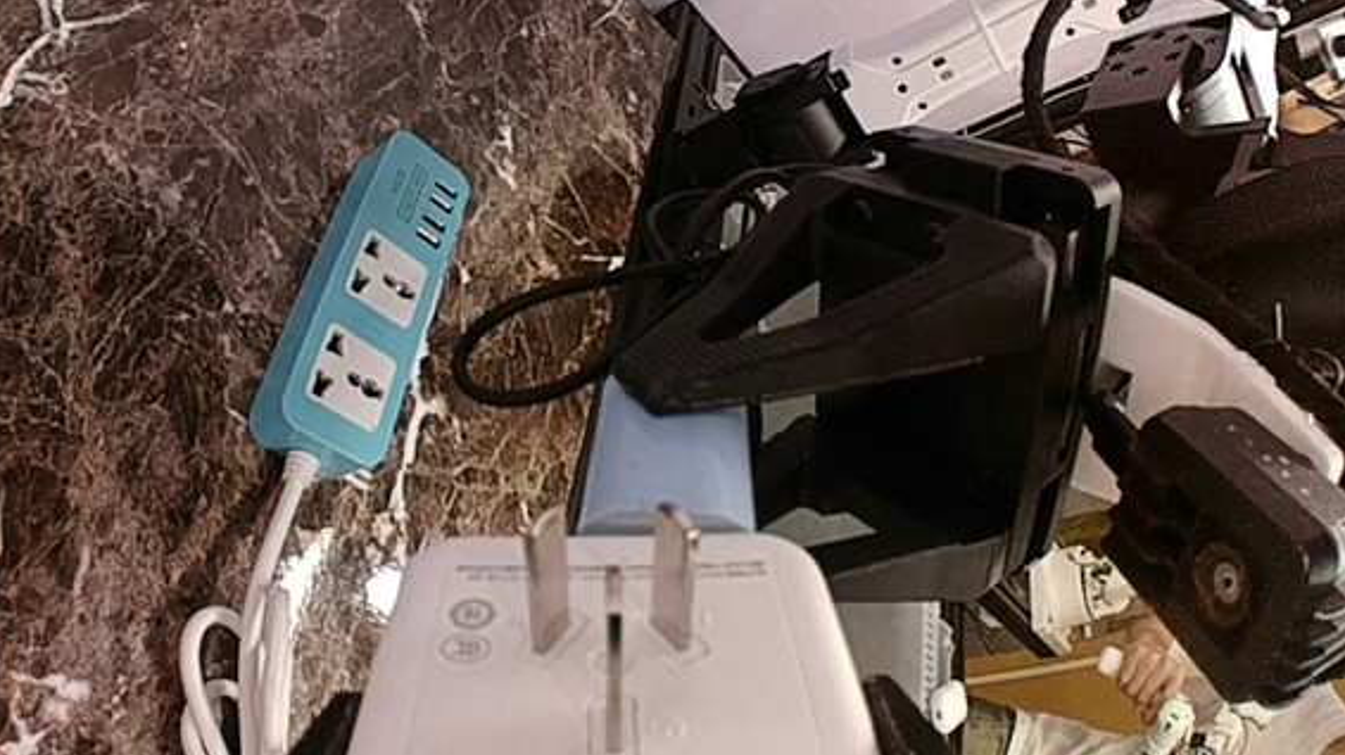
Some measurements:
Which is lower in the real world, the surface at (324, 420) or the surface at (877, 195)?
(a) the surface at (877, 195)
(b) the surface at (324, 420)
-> (b)
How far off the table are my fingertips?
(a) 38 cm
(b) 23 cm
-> (b)
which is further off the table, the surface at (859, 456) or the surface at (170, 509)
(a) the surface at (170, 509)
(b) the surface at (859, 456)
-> (b)
